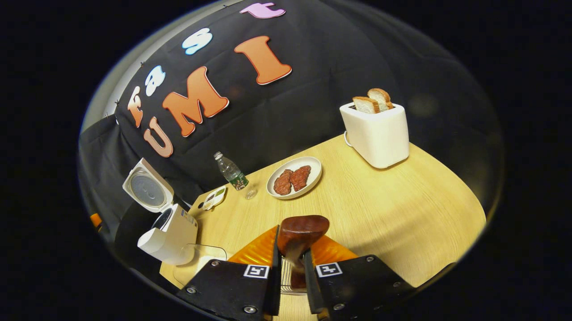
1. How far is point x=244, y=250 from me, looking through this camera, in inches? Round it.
3 in.
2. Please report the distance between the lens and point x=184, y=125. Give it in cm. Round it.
60 cm.
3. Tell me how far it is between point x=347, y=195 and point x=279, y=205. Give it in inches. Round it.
8 in.
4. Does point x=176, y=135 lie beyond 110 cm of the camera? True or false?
False.
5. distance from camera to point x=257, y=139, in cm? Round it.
64 cm.
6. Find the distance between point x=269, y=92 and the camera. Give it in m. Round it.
0.52 m.
